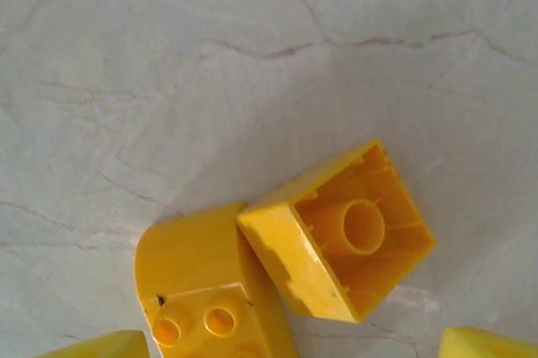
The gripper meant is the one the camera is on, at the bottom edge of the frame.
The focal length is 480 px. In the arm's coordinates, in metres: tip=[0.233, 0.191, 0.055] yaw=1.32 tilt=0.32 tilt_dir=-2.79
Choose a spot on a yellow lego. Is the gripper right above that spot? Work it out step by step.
Yellow lego: at (336, 235)
Going straight down, the gripper lands at: (308, 302)
Offset right in the picture: about 0.007 m
Offset up in the picture: about 0.017 m
Picture right, in the arm's axes = (cos(yaw), sin(yaw)) = (cos(1.32), sin(1.32)) = (0.248, 0.969)
Picture up, in the arm's axes = (-sin(yaw), cos(yaw)) = (-0.969, 0.248)
Move = offset right * picture right + offset up * picture up = 0.007 * (0.248, 0.969) + 0.017 * (-0.969, 0.248) = (-0.015, 0.011) m
Goal = tip + move = (0.233, 0.191) + (-0.015, 0.011) = (0.218, 0.202) m
Distance to move = sqrt((-0.015)^2 + 0.011^2) = 0.019 m
Lined up (within 0.02 m)? 0.019 < 0.02, so yes
